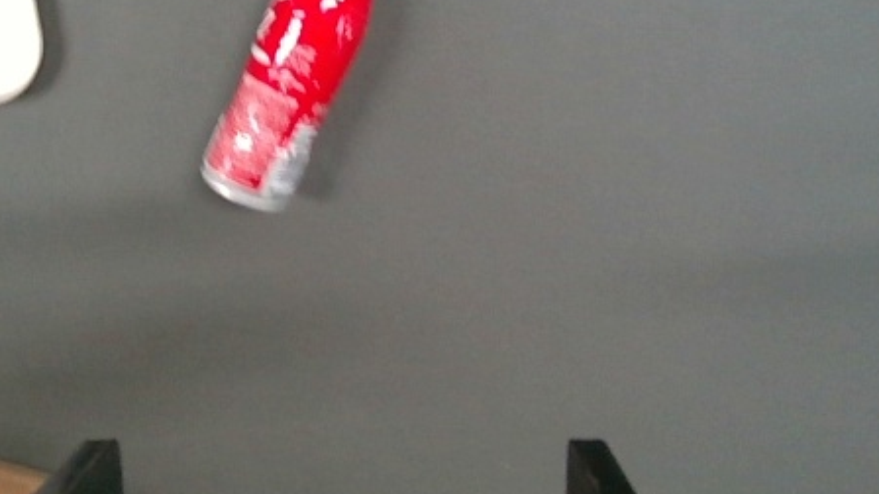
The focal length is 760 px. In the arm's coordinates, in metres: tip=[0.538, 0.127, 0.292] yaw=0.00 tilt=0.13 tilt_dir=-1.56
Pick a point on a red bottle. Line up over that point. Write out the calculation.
Red bottle: pixel (310, 28)
Going straight down, the gripper lands at: (367, 153)
Offset right in the image ≈ -0.025 m
Offset up in the image ≈ 0.076 m
Image right, in the arm's axes = (cos(yaw), sin(yaw)) = (cos(0.00), sin(0.00)) = (1.000, 0.000)
Image up, in the arm's axes = (-sin(yaw), cos(yaw)) = (0.000, 1.000)
Move = offset right × image right + offset up × image up = -0.025 × (1.000, 0.000) + 0.076 × (0.000, 1.000) = (-0.025, 0.076) m
Target = tip + move = (0.538, 0.127) + (-0.025, 0.076) = (0.513, 0.203) m
Distance to move = √((-0.025)² + 0.076²) = 0.080 m
Lined up to begin with (within 0.02 m)? 0.080 ≥ 0.02, so no
